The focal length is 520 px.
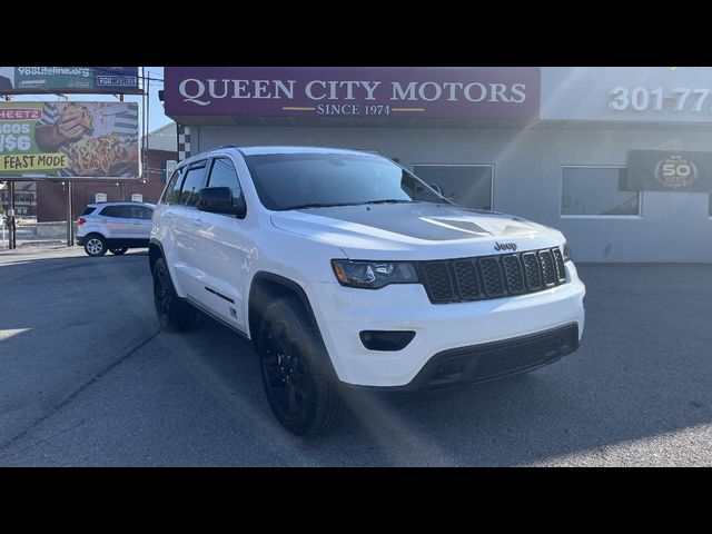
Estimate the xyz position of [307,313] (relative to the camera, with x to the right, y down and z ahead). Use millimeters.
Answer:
(-281, 268, 3018)

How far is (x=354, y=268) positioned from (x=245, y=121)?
9042 mm

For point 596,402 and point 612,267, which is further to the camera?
point 612,267

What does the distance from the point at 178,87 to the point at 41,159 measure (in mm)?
12576

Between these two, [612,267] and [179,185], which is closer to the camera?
[179,185]

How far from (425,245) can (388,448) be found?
125 centimetres

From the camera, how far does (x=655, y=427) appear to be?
11.2 feet

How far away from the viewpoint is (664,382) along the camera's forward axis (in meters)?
4.29

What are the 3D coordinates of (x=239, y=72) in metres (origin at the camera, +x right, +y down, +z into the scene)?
(-2.27, -3.79, 10.16)

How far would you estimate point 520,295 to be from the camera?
307cm

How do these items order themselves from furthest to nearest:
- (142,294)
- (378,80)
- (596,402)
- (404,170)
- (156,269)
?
1. (378,80)
2. (142,294)
3. (156,269)
4. (404,170)
5. (596,402)

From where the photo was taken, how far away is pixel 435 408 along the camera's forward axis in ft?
12.0

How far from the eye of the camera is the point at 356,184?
167 inches

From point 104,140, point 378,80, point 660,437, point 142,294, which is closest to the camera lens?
point 660,437

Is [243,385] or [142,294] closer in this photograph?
[243,385]

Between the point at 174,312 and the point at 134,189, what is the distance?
30.5 m

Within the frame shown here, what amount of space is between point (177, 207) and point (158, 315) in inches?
54.9

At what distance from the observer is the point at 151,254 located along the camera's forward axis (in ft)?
20.0

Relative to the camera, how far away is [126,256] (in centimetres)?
1542

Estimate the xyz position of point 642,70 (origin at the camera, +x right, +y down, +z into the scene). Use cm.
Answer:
(598, -410, 1086)

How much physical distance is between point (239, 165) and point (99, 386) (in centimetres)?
213

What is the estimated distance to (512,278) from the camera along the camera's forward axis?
121 inches

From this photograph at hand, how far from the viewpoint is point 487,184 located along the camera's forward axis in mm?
12039
